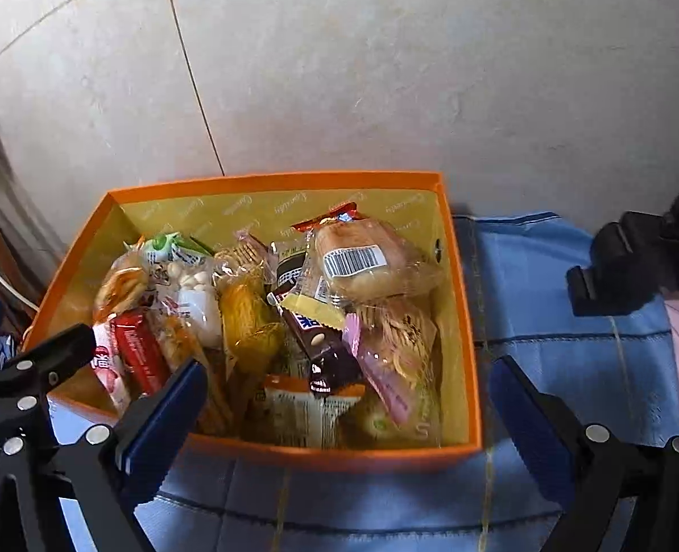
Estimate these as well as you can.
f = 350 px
Q: The blue checked cloth near (546, 272): more than 0.54m from the lens or not? Return a boolean.
A: false
Q: Camera distance of the spot at (91, 31) (meters)? Just the number.
A: 0.211
Q: Need the closer of the orange box near (279, 184) and the dark chocolate bar near (313, 329) to the camera.
A: dark chocolate bar
Q: I need the actual distance from the blue checked cloth near (546, 272) to the dark chocolate bar near (313, 329), not the on-screen one. Answer in meters. Just the number.
A: 0.261
Q: Please compare the spot at (515, 481) and the spot at (91, 375) and say which is nearer to the camera.
A: spot at (515, 481)
